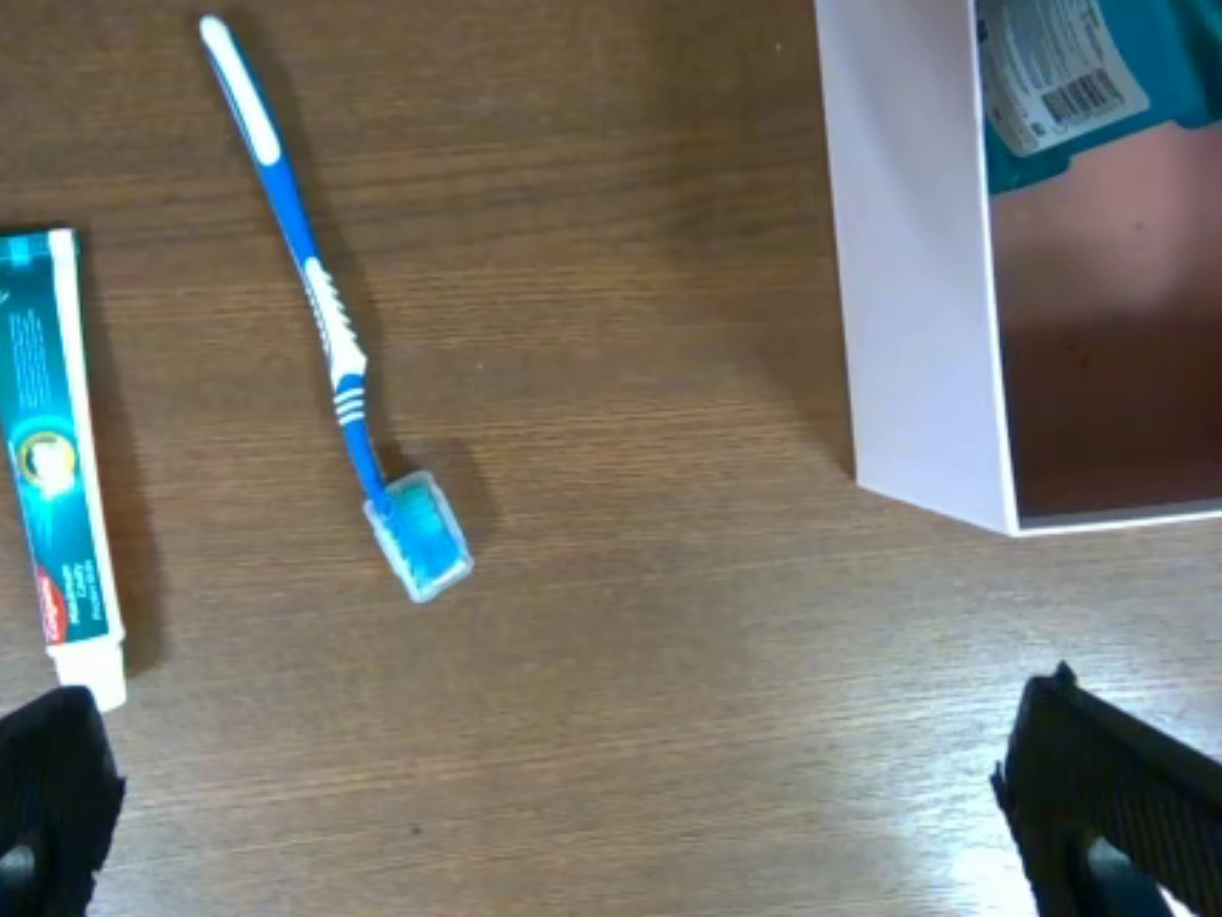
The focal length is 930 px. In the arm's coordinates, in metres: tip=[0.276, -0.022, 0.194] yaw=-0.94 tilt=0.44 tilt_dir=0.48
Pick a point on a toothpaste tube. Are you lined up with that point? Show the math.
Toothpaste tube: at (15, 269)
Where the gripper would land: (517, 498)
Offset right in the image ≈ -0.151 m
Offset up in the image ≈ 0.070 m
Image right, in the arm's axes = (cos(yaw), sin(yaw)) = (cos(-0.94), sin(-0.94)) = (0.590, -0.808)
Image up, in the arm's axes = (-sin(yaw), cos(yaw)) = (0.808, 0.590)
Move = offset right * image right + offset up * image up = -0.151 * (0.590, -0.808) + 0.070 * (0.808, 0.590) = (-0.033, 0.163) m
New position = tip + move = (0.276, -0.022) + (-0.033, 0.163) = (0.243, 0.141) m
Distance to move = sqrt((-0.033)^2 + 0.163^2) = 0.166 m
Lined up (within 0.02 m)? 0.166 >= 0.02, so no
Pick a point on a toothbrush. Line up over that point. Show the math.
Toothbrush: at (404, 507)
Where the gripper would land: (517, 498)
Offset right in the image ≈ -0.036 m
Offset up in the image ≈ -0.001 m
Image right, in the arm's axes = (cos(yaw), sin(yaw)) = (cos(-0.94), sin(-0.94)) = (0.590, -0.808)
Image up, in the arm's axes = (-sin(yaw), cos(yaw)) = (0.808, 0.590)
Move = offset right * image right + offset up * image up = -0.036 * (0.590, -0.808) + (-0.001) * (0.808, 0.590) = (-0.022, 0.028) m
New position = tip + move = (0.276, -0.022) + (-0.022, 0.028) = (0.254, 0.006) m
Distance to move = sqrt((-0.022)^2 + 0.028^2) = 0.036 m
Already lined up (within 0.02 m)? 0.036 >= 0.02, so no
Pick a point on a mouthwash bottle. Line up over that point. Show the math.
Mouthwash bottle: at (1177, 1)
Where the gripper would land: (517, 498)
Offset right in the image ≈ 0.134 m
Offset up in the image ≈ 0.118 m
Image right, in the arm's axes = (cos(yaw), sin(yaw)) = (cos(-0.94), sin(-0.94)) = (0.590, -0.808)
Image up, in the arm's axes = (-sin(yaw), cos(yaw)) = (0.808, 0.590)
Move = offset right * image right + offset up * image up = 0.134 * (0.590, -0.808) + 0.118 * (0.808, 0.590) = (0.174, -0.039) m
New position = tip + move = (0.276, -0.022) + (0.174, -0.039) = (0.450, -0.061) m
Distance to move = sqrt(0.174^2 + (-0.039)^2) = 0.178 m
Already lined up (within 0.02 m)? 0.178 >= 0.02, so no
